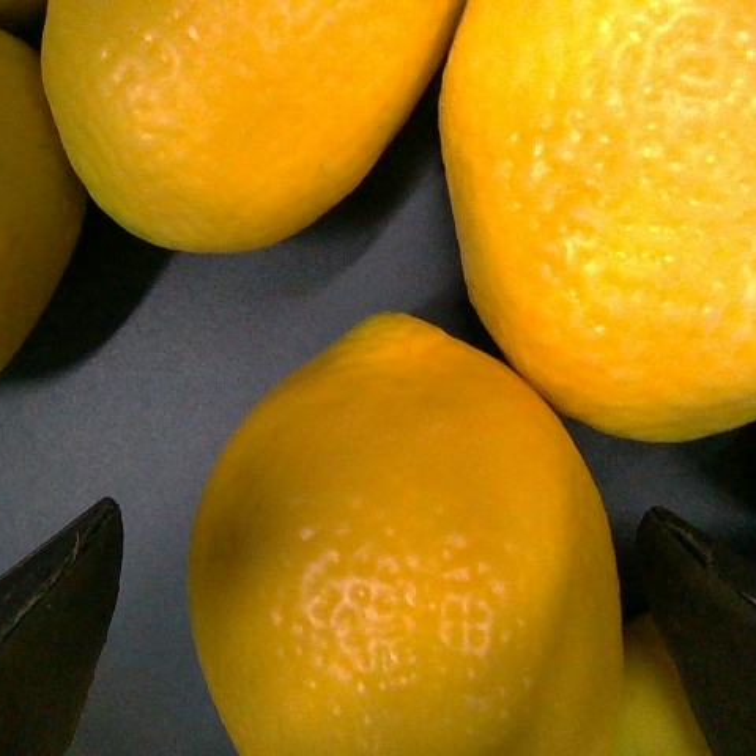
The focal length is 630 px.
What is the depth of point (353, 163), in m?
0.092
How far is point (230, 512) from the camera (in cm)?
8.6
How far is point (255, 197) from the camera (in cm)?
8.8
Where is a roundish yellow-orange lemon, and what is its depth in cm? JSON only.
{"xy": [405, 550], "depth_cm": 7.1}
